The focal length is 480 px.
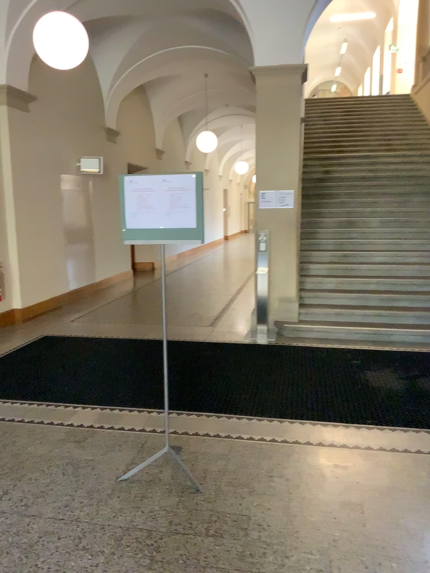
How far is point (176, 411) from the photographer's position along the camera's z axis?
3.78 meters

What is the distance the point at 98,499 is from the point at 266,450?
1.13 meters

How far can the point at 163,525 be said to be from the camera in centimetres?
243

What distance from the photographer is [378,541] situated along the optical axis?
7.58ft

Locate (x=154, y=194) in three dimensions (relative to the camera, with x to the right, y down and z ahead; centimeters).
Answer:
(-34, -49, 272)

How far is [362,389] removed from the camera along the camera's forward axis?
418 cm

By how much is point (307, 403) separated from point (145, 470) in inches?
60.9

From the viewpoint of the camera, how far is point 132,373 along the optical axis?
15.2ft

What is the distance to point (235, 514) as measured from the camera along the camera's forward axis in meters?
2.51

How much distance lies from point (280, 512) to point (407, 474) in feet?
2.91

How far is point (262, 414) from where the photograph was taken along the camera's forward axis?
373 centimetres

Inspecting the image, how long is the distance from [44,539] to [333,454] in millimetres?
1793

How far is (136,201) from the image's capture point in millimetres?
2744

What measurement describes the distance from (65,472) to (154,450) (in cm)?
58

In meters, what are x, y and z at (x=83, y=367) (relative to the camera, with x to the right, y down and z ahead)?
(-1.32, 0.88, 4.82)

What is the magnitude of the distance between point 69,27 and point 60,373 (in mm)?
3231

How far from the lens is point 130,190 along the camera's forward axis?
2.75 m

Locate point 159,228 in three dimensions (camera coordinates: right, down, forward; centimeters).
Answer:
(-31, -30, 273)
